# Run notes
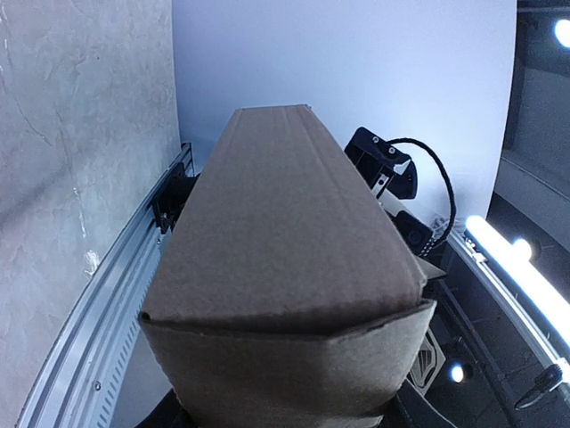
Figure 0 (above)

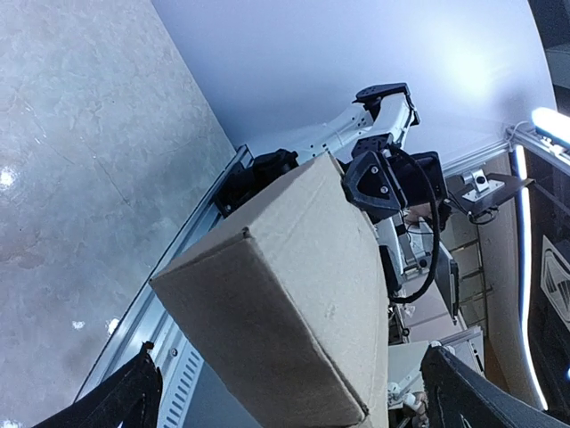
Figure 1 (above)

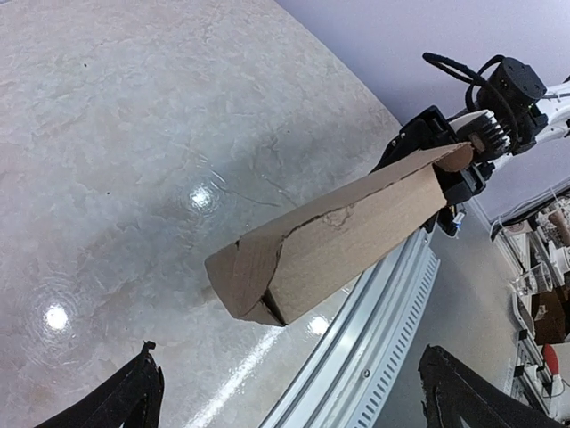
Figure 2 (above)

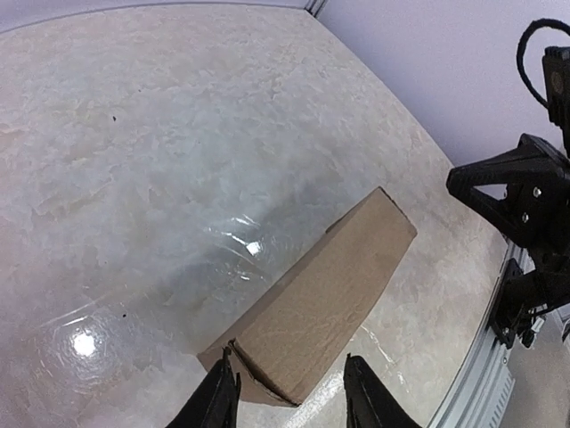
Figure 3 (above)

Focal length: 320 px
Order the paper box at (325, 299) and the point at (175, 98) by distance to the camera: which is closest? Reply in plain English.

Pretty sure it's the paper box at (325, 299).

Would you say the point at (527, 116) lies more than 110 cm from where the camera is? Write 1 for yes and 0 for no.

0

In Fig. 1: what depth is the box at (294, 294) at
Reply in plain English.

It's about 9.6 cm away.

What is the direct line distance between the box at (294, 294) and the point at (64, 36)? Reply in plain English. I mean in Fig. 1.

That's roughly 47.2 cm.

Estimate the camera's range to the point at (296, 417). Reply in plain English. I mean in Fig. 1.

The depth is 10.8 cm.

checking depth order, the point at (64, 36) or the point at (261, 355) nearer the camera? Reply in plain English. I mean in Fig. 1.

the point at (261, 355)

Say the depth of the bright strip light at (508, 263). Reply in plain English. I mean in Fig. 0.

Maybe 62.1 cm.

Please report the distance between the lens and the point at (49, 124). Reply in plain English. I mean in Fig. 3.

Depth: 24.5 cm.

